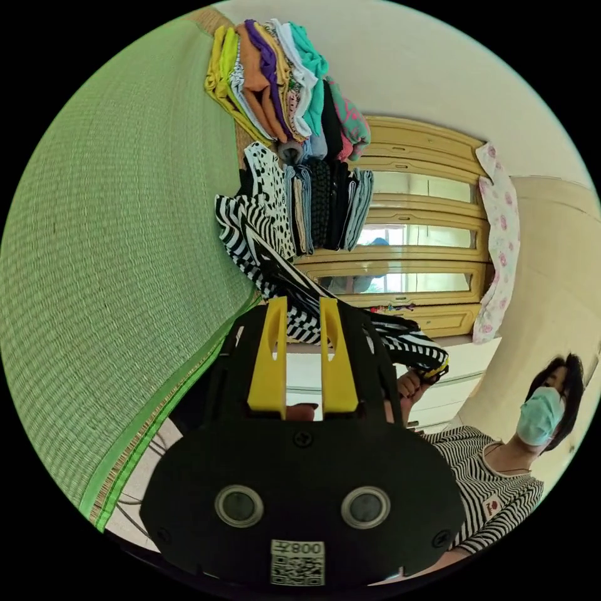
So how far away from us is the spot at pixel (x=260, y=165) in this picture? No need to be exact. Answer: Estimated at 40 centimetres.
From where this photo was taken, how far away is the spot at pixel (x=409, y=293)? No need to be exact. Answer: 145 centimetres.
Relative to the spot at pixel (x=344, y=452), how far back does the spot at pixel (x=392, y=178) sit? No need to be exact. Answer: The gap is 99 centimetres.
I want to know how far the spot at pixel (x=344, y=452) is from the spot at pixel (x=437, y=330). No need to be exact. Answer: It comes to 205 centimetres.
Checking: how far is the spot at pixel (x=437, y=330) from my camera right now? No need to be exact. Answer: About 151 centimetres.
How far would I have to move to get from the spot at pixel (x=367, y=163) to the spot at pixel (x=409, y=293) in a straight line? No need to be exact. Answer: Somewhere around 116 centimetres.
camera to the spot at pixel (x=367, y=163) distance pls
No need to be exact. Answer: It's about 99 centimetres away.
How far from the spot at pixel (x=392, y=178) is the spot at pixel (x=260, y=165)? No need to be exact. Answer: The distance is about 118 centimetres.
